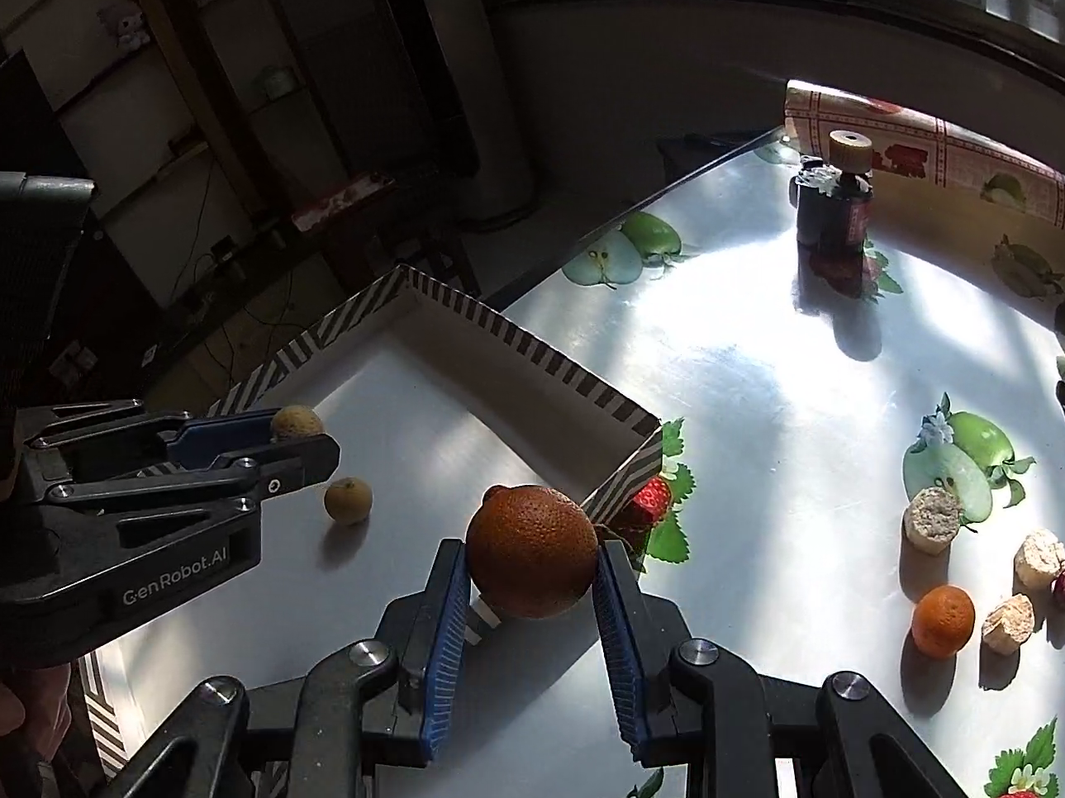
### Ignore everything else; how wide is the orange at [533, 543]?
About 1.2 inches across.

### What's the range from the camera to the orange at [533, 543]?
Estimated at 4.3 inches.

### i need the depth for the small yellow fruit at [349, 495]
Its depth is about 9.6 inches.

